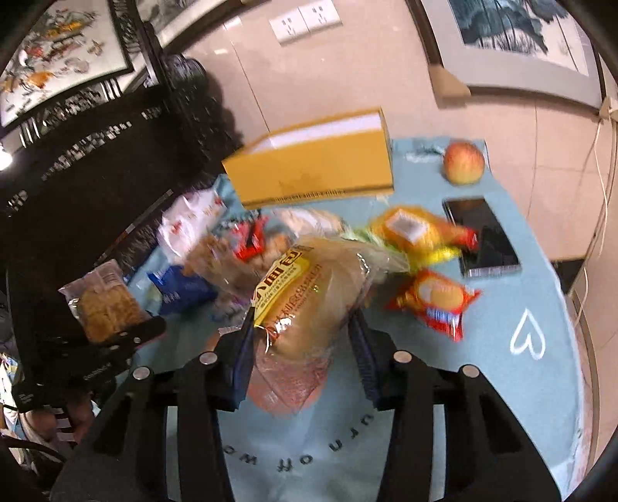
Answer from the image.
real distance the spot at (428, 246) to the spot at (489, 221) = 14.0 cm
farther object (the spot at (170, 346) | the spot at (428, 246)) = The spot at (170, 346)
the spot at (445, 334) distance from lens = 17.7 cm
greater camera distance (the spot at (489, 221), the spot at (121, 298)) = The spot at (489, 221)
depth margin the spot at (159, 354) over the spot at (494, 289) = 8.3 cm
